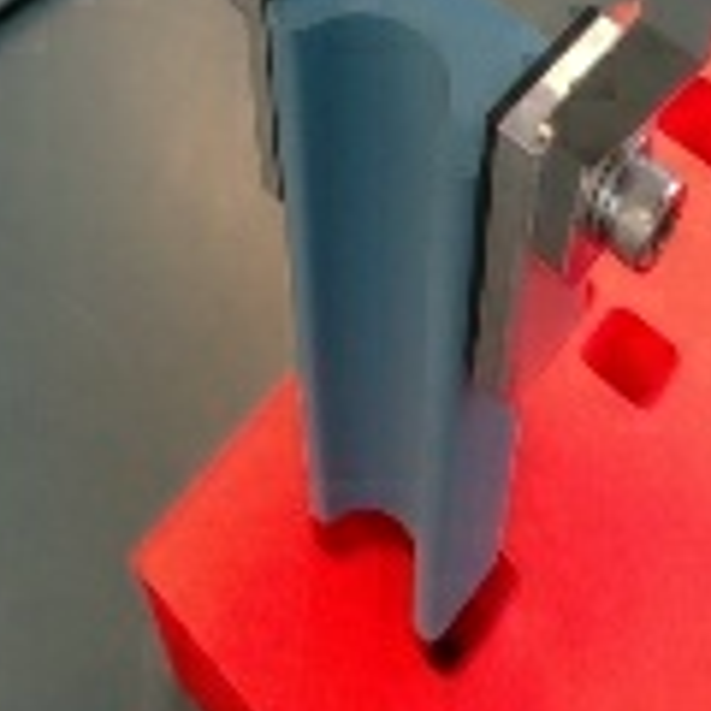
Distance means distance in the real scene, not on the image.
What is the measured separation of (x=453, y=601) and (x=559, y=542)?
0.121 feet

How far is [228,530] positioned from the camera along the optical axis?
20.9 centimetres

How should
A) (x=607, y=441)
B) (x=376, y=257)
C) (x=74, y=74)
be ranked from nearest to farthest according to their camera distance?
(x=376, y=257) → (x=607, y=441) → (x=74, y=74)

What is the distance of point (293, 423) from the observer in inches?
8.76

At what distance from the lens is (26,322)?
0.30 metres

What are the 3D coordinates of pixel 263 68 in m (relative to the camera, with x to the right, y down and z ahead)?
(-0.014, -0.032, 0.139)

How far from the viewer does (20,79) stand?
0.36 m

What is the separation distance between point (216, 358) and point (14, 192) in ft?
0.31

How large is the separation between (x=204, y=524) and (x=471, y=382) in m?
0.09

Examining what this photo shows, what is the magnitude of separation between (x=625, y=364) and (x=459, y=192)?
13.8cm

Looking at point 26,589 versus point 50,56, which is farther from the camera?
point 50,56

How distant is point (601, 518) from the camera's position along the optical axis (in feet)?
0.68

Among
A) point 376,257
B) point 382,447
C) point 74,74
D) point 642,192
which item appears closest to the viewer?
point 642,192

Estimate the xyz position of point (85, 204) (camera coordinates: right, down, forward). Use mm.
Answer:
(-94, -39, 325)

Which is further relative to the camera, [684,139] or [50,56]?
[50,56]

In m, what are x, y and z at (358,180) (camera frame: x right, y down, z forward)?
(0.000, -0.020, 0.146)

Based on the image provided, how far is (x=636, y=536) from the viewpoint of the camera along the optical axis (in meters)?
0.20

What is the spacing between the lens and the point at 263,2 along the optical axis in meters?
0.13

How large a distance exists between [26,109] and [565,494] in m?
0.24

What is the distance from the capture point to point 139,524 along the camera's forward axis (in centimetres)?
26.6

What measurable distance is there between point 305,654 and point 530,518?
5.6cm

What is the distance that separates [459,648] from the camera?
19.8 centimetres

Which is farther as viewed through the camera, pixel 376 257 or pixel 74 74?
pixel 74 74
